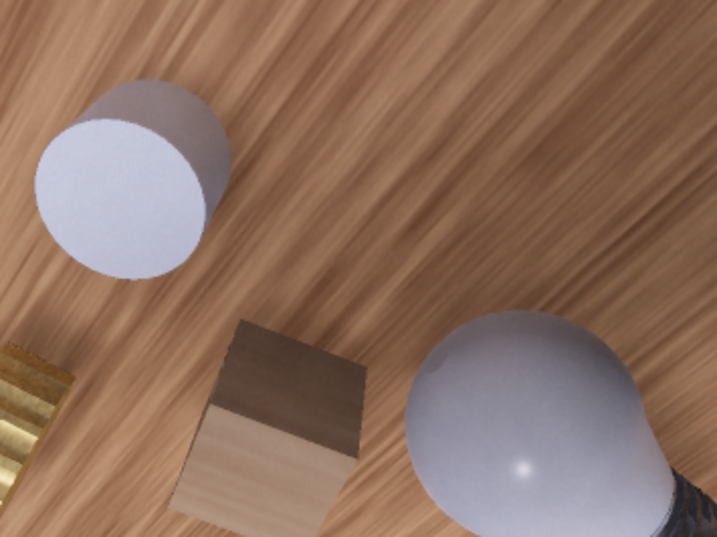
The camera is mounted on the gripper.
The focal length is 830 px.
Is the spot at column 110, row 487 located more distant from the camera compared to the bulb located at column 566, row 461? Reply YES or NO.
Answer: YES
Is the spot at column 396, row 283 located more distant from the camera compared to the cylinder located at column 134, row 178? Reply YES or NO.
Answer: YES
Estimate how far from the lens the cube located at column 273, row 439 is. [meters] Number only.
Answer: 0.167
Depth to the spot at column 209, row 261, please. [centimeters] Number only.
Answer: 18.5
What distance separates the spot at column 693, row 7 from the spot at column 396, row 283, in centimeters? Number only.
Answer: 7.8
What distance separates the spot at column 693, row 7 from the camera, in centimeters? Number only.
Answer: 15.3
